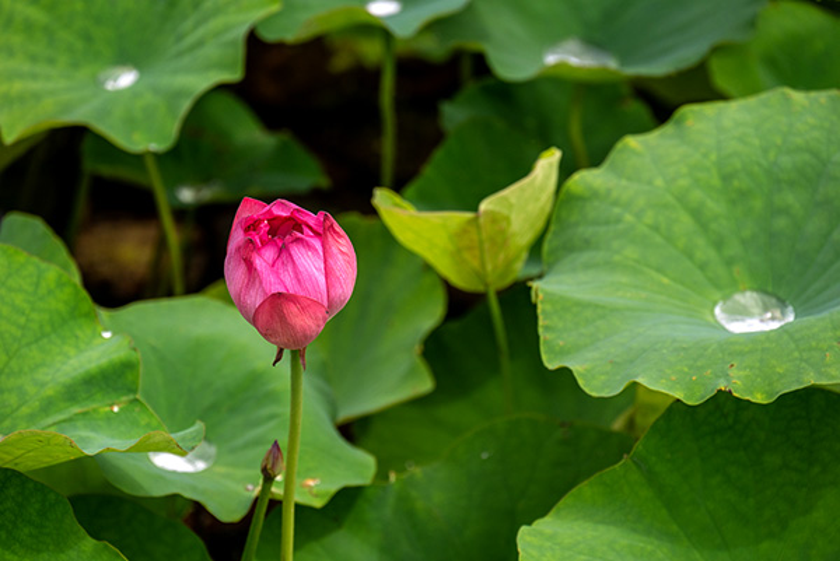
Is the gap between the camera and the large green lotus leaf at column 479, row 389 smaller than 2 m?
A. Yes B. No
A

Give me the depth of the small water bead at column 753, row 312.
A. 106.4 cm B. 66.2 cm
A

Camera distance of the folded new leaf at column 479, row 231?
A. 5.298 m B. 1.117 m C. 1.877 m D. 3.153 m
B

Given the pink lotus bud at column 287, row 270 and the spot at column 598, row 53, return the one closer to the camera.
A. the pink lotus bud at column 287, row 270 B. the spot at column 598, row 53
A

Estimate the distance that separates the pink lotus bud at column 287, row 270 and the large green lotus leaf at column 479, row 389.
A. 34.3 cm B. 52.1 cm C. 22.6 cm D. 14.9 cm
B

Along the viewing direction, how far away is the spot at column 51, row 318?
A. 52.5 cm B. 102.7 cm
B

